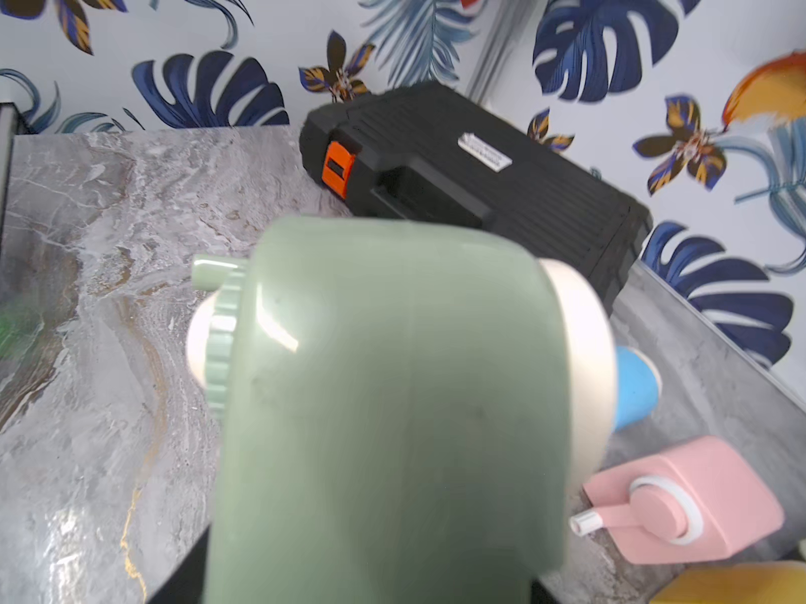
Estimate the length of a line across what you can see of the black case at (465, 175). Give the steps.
True size ≈ 39.6 cm
Edge pixels: (308, 114), (641, 243)
Size in the image = sqrt((641 - 308)^2 + (243 - 114)^2) = 357 px
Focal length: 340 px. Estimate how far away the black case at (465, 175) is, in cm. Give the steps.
Distance = focal length * true size / size in the image = 340 * 39.6 / 357 = 37.7 cm
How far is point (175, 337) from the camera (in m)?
0.267
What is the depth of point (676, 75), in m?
0.456
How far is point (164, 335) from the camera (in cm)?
26.7
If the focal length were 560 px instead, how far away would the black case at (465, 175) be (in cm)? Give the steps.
Distance = focal length * true size / size in the image = 560 * 39.6 / 357 = 62.1 cm
